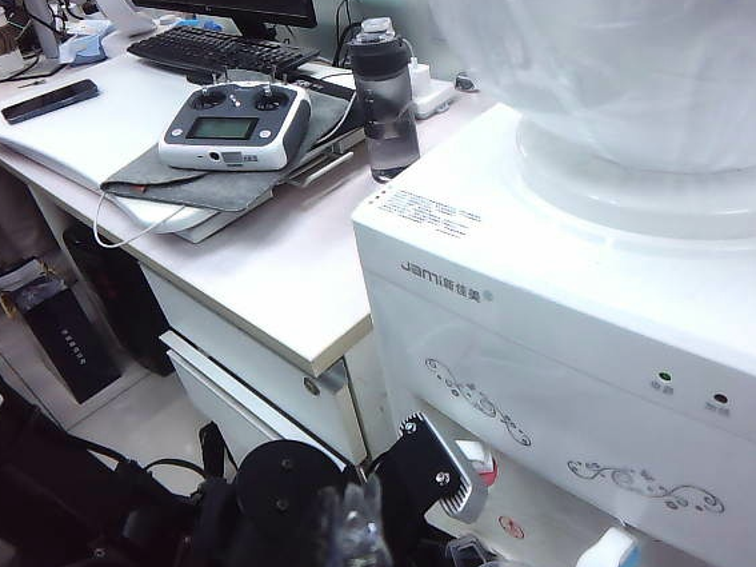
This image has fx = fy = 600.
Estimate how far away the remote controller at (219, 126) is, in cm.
75.5
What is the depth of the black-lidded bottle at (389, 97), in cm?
76.2
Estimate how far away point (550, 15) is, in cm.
25.2
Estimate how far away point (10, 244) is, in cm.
190.7
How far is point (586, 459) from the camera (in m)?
0.349
